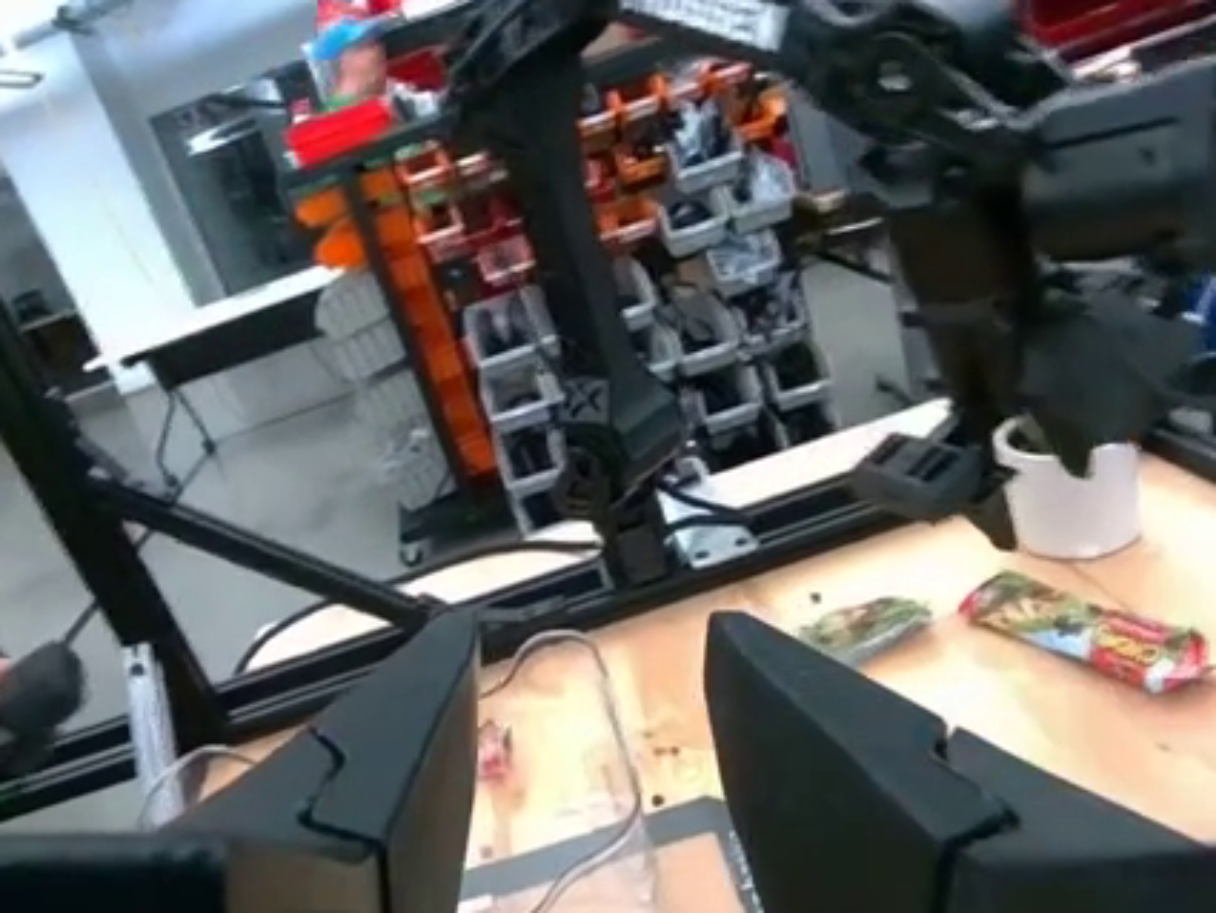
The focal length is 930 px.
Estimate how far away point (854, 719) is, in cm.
7.6
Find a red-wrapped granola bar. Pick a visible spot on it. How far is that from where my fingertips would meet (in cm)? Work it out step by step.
Where the fingertips would meet: at (594, 646), depth ≈ 10.9 cm
Red-wrapped granola bar: at (1140, 651), depth ≈ 46.5 cm
Forward = object depth - fingertip depth = 46.5 - 10.9 = 35.6 cm
Right of the fingertips ≈ 31.1 cm
Down from the fingertips ≈ 6.4 cm
Straight-line distance = √(forward² + right² + down²) = √(35.6² + 31.1² + 6.4²) = 47.7 cm
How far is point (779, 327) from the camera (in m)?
2.227
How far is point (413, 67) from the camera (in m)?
3.486
